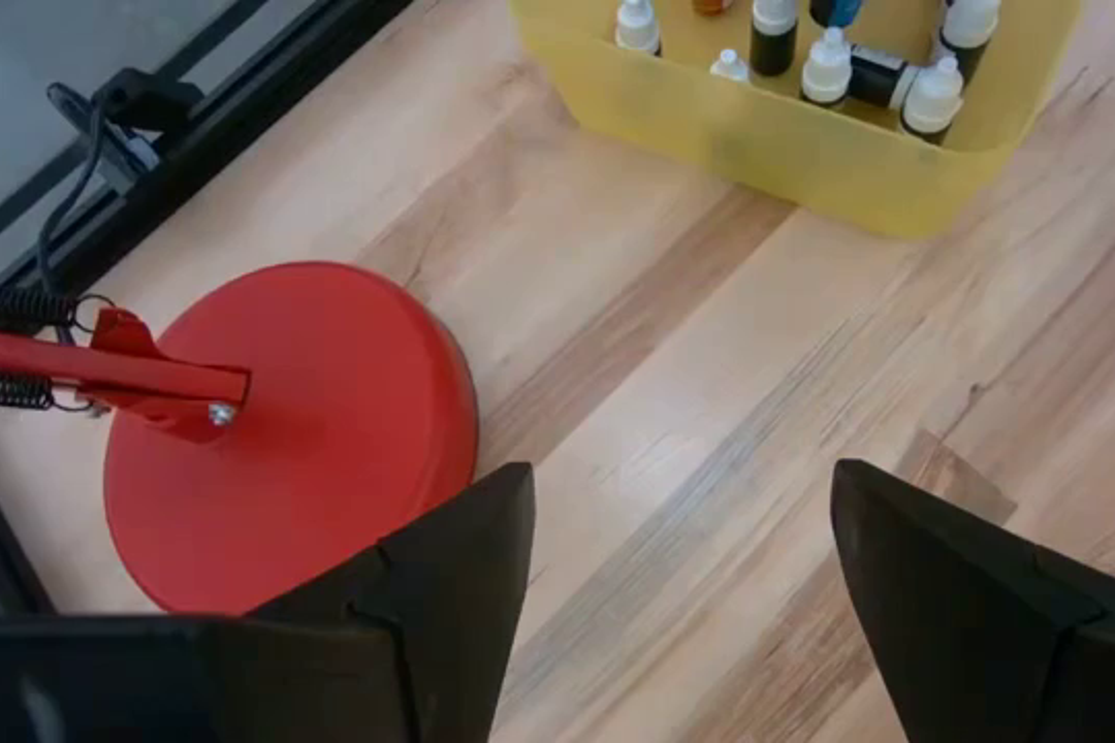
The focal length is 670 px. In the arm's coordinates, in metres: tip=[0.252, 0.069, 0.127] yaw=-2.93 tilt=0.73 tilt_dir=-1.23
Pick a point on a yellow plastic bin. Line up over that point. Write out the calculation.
Yellow plastic bin: at (835, 162)
Going straight down, the gripper lands at: (700, 571)
Offset right in the picture ≈ 0.051 m
Offset up in the picture ≈ 0.129 m
Picture right, in the arm's axes = (cos(yaw), sin(yaw)) = (cos(-2.93), sin(-2.93)) = (-0.978, -0.210)
Picture up, in the arm's axes = (-sin(yaw), cos(yaw)) = (0.210, -0.978)
Move = offset right × picture right + offset up × picture up = 0.051 × (-0.978, -0.210) + 0.129 × (0.210, -0.978) = (-0.023, -0.137) m
Target = tip + move = (0.252, 0.069) + (-0.023, -0.137) = (0.229, -0.068) m
Distance to move = √((-0.023)² + (-0.137)²) = 0.139 m
Already lined up (within 0.02 m)? 0.139 ≥ 0.02, so no
